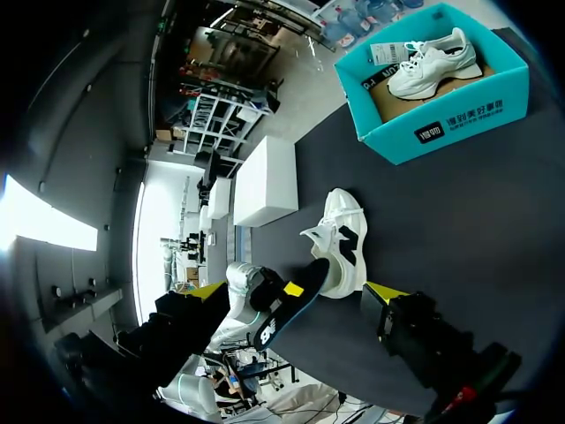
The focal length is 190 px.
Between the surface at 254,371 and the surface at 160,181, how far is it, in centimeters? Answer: 465.2 cm
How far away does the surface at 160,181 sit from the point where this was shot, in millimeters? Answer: 3792 mm
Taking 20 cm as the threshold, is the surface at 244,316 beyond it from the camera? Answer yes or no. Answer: yes
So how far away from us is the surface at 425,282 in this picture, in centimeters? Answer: 30.5 cm
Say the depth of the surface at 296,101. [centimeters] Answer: 235.7 cm
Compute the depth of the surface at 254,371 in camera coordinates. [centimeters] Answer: 185.5 cm
